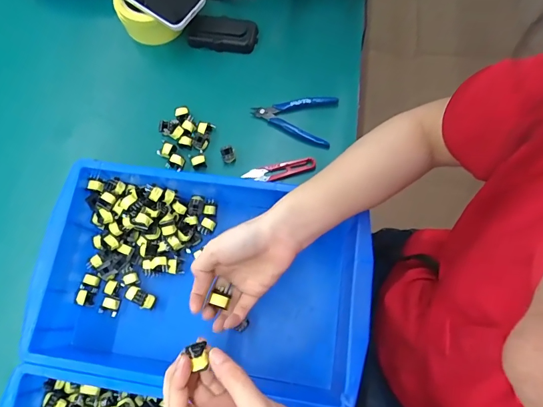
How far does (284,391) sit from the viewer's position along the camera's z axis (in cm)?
45.4

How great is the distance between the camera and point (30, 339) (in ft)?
1.315

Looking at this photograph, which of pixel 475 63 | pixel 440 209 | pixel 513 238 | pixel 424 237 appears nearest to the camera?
pixel 513 238

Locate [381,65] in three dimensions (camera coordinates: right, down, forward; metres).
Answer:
(0.427, -0.539, 1.511)

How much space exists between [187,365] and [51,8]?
632 millimetres

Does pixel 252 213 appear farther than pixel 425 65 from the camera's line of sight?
No

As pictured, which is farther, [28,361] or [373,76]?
[373,76]

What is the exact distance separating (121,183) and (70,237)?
10.0 cm

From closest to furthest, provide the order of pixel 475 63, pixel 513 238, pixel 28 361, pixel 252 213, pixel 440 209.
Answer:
pixel 513 238, pixel 28 361, pixel 252 213, pixel 440 209, pixel 475 63

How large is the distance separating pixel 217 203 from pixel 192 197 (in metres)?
0.034

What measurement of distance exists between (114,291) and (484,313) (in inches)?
15.96

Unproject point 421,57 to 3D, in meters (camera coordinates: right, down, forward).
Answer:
(0.539, -0.529, 1.409)

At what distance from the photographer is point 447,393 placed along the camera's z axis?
35.1 cm

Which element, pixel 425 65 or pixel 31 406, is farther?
pixel 425 65

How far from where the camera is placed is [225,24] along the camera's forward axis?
0.562 meters

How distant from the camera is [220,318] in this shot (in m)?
0.397

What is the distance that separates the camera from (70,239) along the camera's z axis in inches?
18.92

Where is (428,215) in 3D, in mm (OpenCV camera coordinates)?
(293, 22, 732)

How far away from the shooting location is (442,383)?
0.363 meters

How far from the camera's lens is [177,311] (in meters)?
0.484

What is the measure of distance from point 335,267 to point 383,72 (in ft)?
4.232

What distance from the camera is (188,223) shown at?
19.55 inches

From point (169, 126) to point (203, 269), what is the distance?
0.802ft
